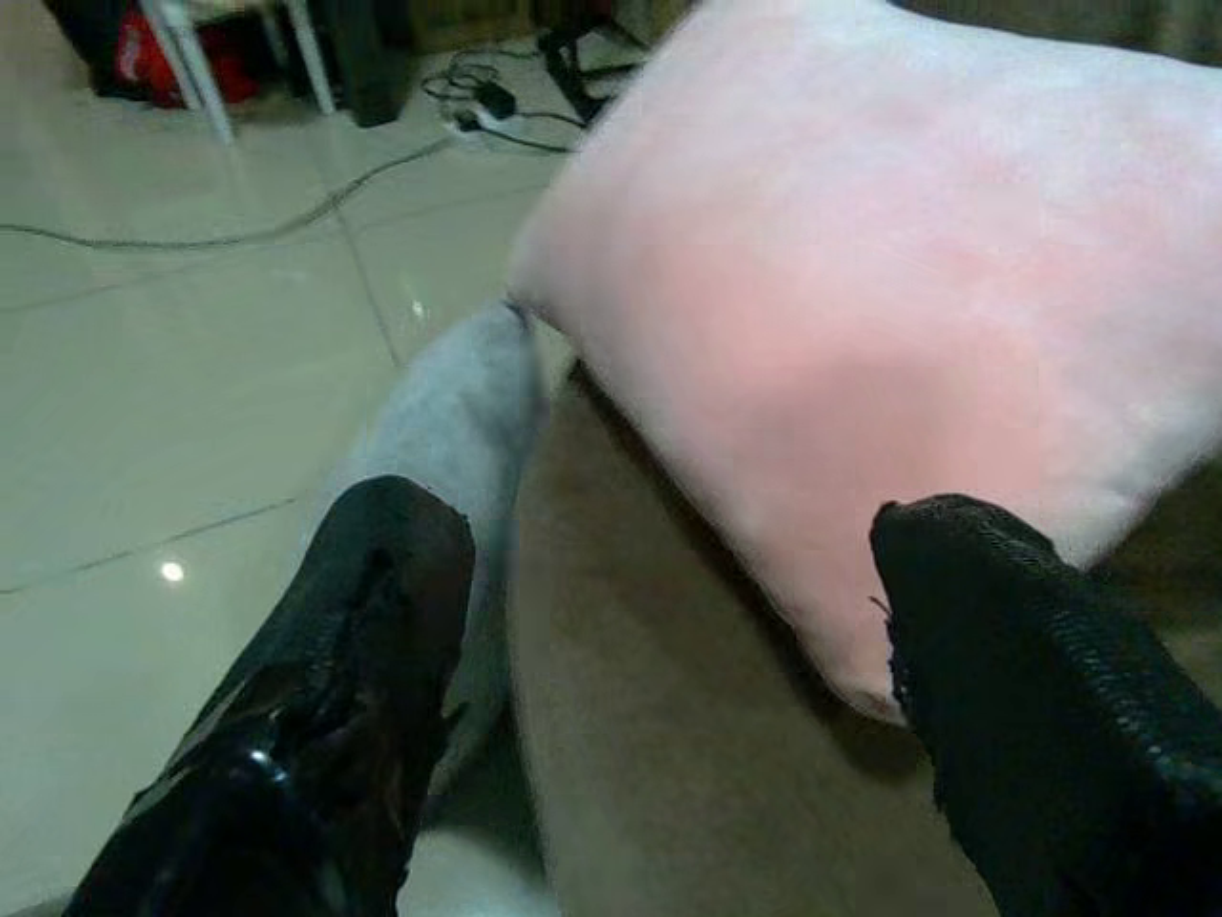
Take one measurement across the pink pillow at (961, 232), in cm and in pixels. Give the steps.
Physical span ≈ 24.2 cm
Endpoints: (670, 469), (1171, 62)
Span in the image = √((1171 − 670)² + (469 − 62)²) = 645 px
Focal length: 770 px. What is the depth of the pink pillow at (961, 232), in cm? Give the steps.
Distance from the camera = focal length × physical span / span in the image = 770 × 24.2 / 645 = 28.9 cm
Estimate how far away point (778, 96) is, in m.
0.34
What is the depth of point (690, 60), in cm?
40.7
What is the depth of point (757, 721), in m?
0.31
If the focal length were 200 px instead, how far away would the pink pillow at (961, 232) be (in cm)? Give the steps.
Distance from the camera = focal length × physical span / span in the image = 200 × 24.2 / 645 = 7.5 cm
